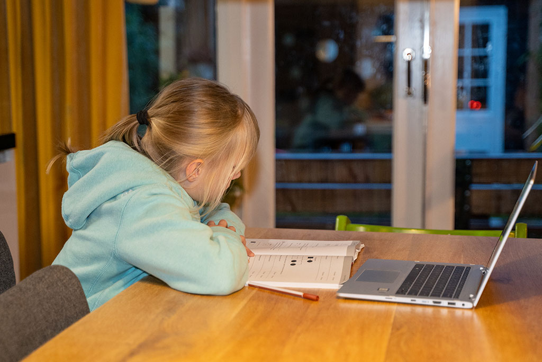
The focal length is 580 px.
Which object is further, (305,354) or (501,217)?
(501,217)

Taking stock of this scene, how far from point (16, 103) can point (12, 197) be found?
1.58 feet

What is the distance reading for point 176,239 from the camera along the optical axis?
3.49ft

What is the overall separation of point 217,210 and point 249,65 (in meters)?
1.86

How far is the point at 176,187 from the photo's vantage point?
4.04 ft

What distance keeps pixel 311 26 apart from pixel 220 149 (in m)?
2.07

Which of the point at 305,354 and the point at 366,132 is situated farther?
the point at 366,132

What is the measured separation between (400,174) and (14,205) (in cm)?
196

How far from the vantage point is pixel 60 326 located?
882 mm

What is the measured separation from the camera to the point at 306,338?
2.79 ft

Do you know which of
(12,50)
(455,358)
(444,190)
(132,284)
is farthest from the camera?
(444,190)

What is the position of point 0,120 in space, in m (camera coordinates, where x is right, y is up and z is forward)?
(-1.21, 0.27, 2.58)

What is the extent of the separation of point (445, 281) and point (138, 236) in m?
0.59

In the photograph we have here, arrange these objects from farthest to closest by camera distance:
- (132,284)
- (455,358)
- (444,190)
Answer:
(444,190)
(132,284)
(455,358)

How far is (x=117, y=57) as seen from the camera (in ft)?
9.18

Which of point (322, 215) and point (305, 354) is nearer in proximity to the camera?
point (305, 354)

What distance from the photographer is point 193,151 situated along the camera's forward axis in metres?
1.29

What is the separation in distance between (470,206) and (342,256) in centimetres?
216

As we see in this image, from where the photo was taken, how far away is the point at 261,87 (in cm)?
326

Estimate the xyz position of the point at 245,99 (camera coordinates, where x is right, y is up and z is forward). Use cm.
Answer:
(-14, 46, 325)

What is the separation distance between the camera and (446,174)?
10.3 ft

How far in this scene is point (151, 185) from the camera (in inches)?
45.7

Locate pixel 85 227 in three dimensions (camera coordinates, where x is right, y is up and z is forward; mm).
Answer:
(-398, -99, 1241)
